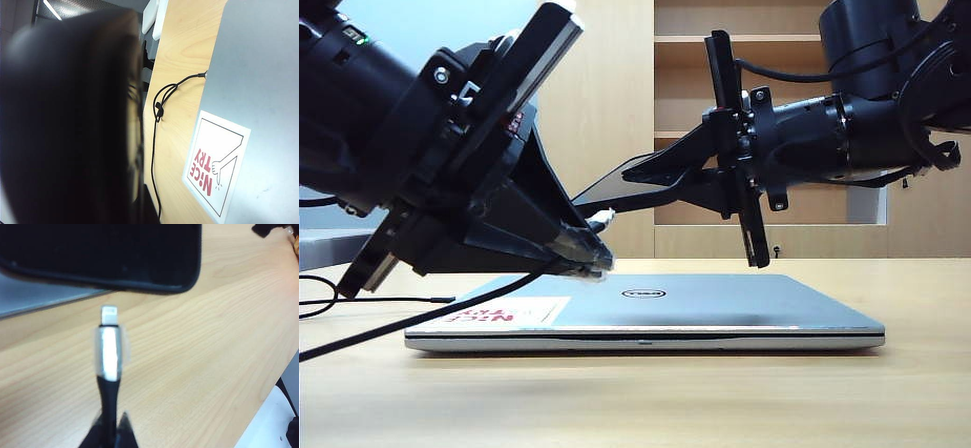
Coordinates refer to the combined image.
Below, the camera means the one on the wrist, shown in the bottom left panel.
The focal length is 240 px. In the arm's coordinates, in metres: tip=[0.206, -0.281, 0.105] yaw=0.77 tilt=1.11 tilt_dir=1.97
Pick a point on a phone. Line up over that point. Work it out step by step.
Phone: pixel (87, 241)
Going straight down, the gripper lands at: (47, 430)
Gap right in the image: about -0.034 m (as if seen from straight overhead; perspective puts the point's pixel right of the landing spot)
Gap up in the image: about 0.047 m
Image right, in the arm's axes = (cos(yaw), sin(yaw)) = (cos(0.77), sin(0.77)) = (0.718, 0.696)
Image up, in the arm's axes = (-sin(yaw), cos(yaw)) = (-0.696, 0.718)
Move = gap right * image right + gap up * image up = -0.034 * (0.718, 0.696) + 0.047 * (-0.696, 0.718) = (-0.057, 0.010) m
Goal = tip + move = (0.206, -0.281) + (-0.057, 0.010) = (0.149, -0.271) m
Length of the move = sqrt((-0.057)^2 + 0.010^2) = 0.058 m
Lined up before the move (within 0.02 m)? 0.058 >= 0.02, so no
